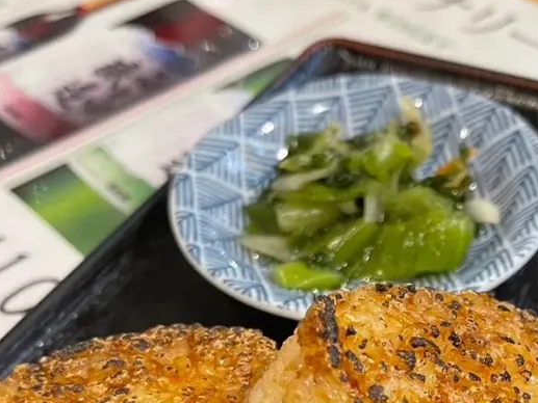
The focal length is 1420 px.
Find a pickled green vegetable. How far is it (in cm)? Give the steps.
Location: (364, 208)
Endpoints: (248, 223), (492, 205)
Size in the image = sqrt((492 - 248)**2 + (223 - 205)**2) = 245 px
Real size ~ 5.5 cm
Distance = focal length * real size / size in the image = 1420 * 5.5 / 245 = 31.9 cm
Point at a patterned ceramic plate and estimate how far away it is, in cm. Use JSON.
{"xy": [360, 112], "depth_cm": 34.7}
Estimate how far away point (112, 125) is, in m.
0.373
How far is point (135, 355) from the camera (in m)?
0.272
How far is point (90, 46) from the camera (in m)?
0.401
